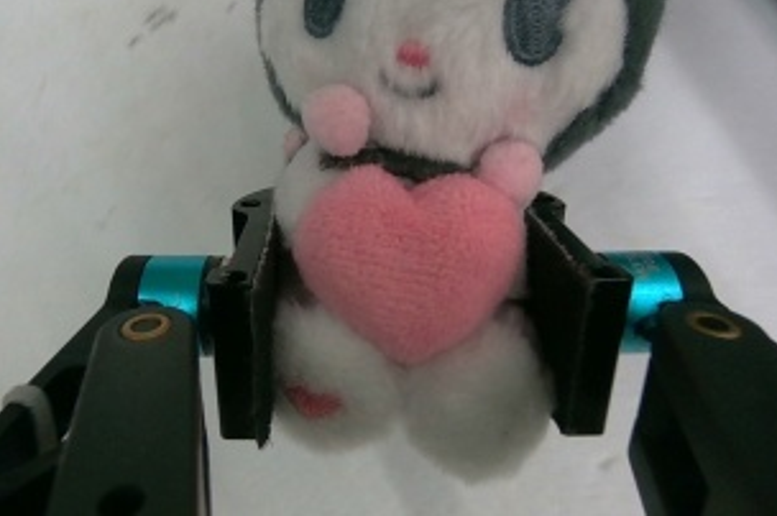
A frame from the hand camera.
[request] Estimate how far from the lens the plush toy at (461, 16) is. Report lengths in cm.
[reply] Roughly 5.8 centimeters.
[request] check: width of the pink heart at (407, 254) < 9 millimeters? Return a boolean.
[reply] False
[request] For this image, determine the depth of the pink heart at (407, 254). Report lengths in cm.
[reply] Roughly 5.7 centimeters.
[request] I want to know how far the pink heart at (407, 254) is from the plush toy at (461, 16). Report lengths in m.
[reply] Roughly 0.025 meters.
